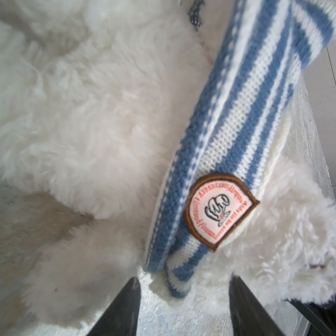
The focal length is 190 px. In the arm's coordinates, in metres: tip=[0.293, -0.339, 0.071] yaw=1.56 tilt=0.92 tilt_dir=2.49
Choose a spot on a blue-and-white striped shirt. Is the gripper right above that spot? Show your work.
Blue-and-white striped shirt: pixel (230, 146)
Spot straight below the gripper: (182, 287)
Error right in the picture: about -0.005 m (measured in the arm's xy plane; from this camera angle, the point appears right of the landing spot)
Error up in the picture: about 0.057 m
Picture right, in the arm's axes = (cos(yaw), sin(yaw)) = (cos(1.56), sin(1.56)) = (0.011, 1.000)
Picture up, in the arm's axes = (-sin(yaw), cos(yaw)) = (-1.000, 0.011)
Move = error right * picture right + error up * picture up = -0.005 * (0.011, 1.000) + 0.057 * (-1.000, 0.011) = (-0.057, -0.004) m
Target = tip + move = (0.293, -0.339) + (-0.057, -0.004) = (0.236, -0.343) m
Distance to move = sqrt((-0.057)^2 + (-0.004)^2) = 0.057 m
Lined up (within 0.02 m)? 0.057 >= 0.02, so no
